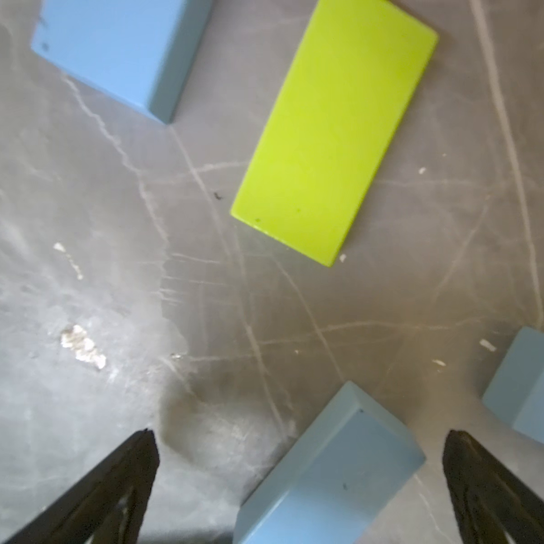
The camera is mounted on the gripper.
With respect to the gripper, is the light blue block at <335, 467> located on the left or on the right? right
